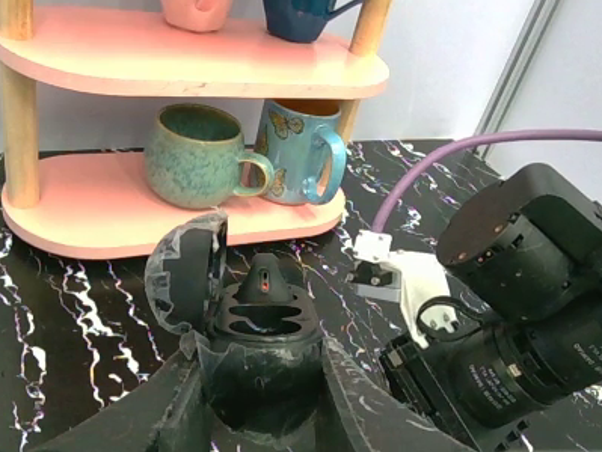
which is deeper point (560, 94) or point (285, 345)
=> Point (560, 94).
Please estimate how far point (285, 345) lies from point (560, 94). Measure in centimeters. Round it.
=> 98 centimetres.
Is point (589, 23) more than 40 centimetres from where the picture was taken?
=> Yes.
Which of point (305, 277) and point (77, 374) is at the greater distance from the camera?
=> Point (305, 277).
Based on this photo, what's the distance between point (589, 23) and point (305, 277)? Measure in centimeters. Round it.
=> 63 centimetres.
What's the camera depth reading for point (181, 297)? Measure in centimeters. Round it.
=> 11 centimetres.
need distance point (181, 297) to point (77, 374)
Measure in centimeters. Round it.
=> 39 centimetres.
